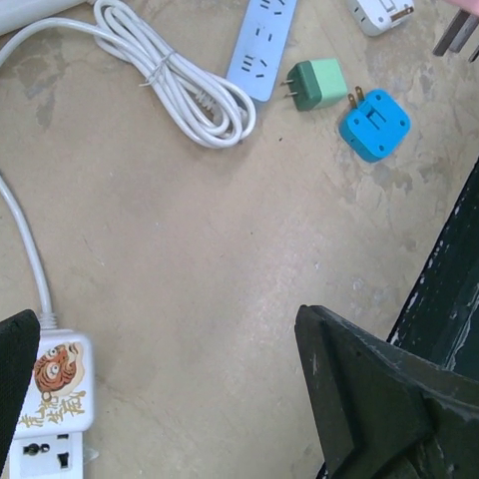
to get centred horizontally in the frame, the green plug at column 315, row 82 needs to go left.
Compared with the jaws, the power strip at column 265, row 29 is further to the right in the image.
